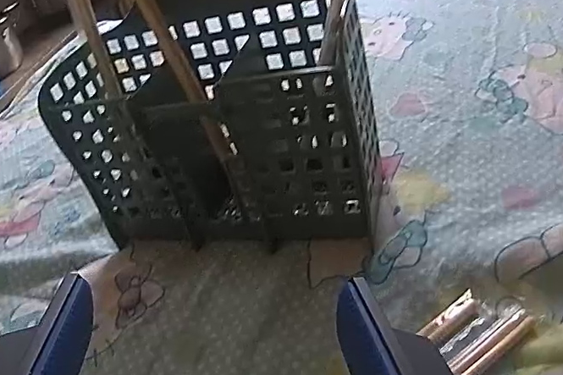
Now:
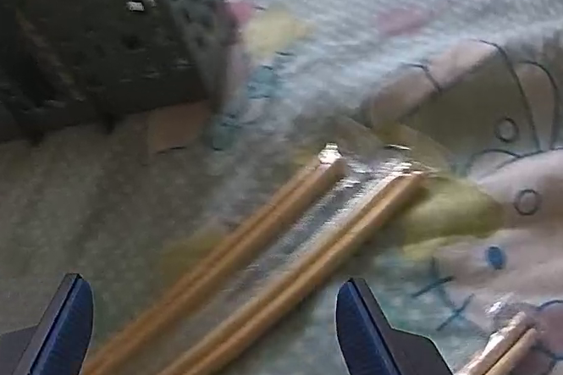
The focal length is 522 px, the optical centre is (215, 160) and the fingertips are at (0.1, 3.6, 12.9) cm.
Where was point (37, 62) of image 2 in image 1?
[229, 184]
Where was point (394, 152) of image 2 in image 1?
[514, 301]
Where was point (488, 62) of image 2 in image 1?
out of view
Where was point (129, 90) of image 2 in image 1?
[301, 221]
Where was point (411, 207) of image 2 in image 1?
[524, 343]
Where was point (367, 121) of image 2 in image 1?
[496, 276]
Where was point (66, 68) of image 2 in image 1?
[253, 194]
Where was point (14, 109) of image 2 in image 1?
[189, 216]
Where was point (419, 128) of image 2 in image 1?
[533, 284]
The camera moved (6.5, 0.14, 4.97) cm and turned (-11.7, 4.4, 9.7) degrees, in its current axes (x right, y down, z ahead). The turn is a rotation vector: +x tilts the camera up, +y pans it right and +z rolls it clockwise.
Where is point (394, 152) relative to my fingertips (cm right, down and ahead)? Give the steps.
In image 1: (514, 301)
Lens distortion: too large to triangulate
Depth by eye ≈ 17.1 cm
Right of the camera ≈ 6.1 cm
Down from the camera ≈ -0.3 cm
From the fingertips = (right, down, depth) - fingertips = (6.1, -0.3, 17.1) - (0.1, 3.6, 12.9) = (6.0, -3.9, 4.2) cm
Between the fingers? no
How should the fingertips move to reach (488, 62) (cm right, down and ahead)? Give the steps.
In image 1: out of view, so can't triangulate
Depth by eye ≈ 16.5 cm
Right of the camera ≈ 9.8 cm
Down from the camera ≈ -3.5 cm
From the fingertips = (right, down, depth) - fingertips = (9.8, -3.5, 16.5) - (0.1, 3.6, 12.9) = (9.7, -7.1, 3.6) cm
Between the fingers? no
